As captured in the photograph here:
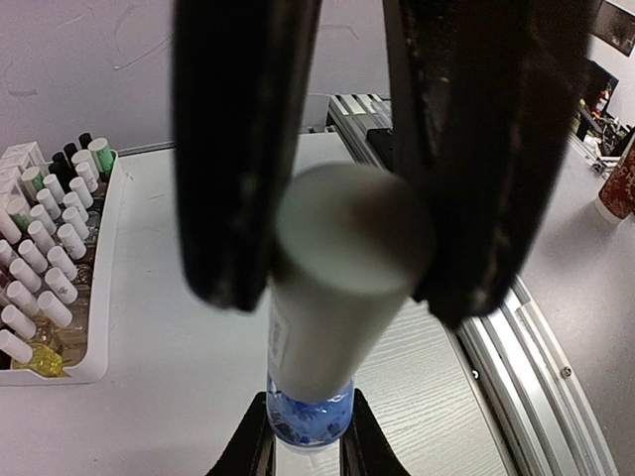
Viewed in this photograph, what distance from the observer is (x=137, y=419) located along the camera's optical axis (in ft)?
0.68

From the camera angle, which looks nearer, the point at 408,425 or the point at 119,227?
the point at 408,425

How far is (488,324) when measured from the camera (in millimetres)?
279

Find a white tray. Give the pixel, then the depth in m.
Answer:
[102, 328], 0.238 m

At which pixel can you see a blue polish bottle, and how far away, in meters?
(309,415), 0.062 meters

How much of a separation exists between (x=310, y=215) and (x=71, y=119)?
490 mm

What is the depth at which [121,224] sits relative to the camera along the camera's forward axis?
32.7 cm

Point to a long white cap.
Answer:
(342,258)

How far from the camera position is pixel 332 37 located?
0.41 meters

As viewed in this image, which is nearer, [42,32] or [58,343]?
[58,343]

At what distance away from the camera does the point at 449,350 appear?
0.27m

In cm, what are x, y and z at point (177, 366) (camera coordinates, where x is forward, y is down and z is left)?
(24.1, 10.7, 10.4)

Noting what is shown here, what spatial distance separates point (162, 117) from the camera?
425 mm

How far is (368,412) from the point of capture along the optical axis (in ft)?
0.26

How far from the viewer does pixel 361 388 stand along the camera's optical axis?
0.805 feet

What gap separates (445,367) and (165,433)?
23.4 centimetres

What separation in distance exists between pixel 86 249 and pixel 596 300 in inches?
21.78

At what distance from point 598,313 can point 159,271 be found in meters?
0.49

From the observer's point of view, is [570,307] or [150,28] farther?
[150,28]

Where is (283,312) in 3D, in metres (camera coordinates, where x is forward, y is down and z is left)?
(0.044, 0.011, 0.003)
